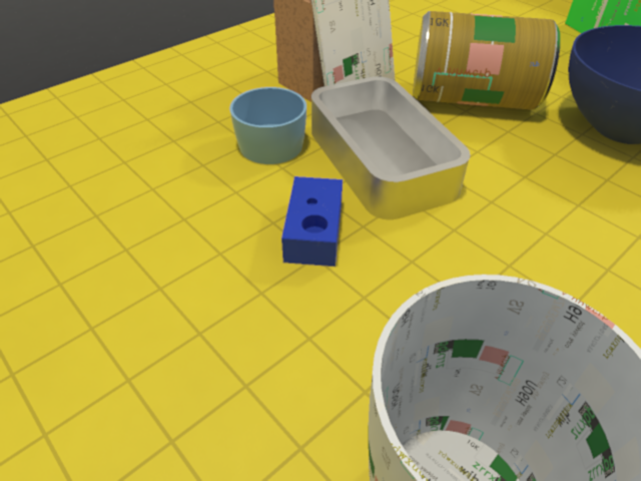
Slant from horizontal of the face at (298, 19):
90°
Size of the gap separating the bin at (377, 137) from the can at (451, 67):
0.8 in
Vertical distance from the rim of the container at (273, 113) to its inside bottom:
1.2 in
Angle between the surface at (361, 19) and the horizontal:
76°
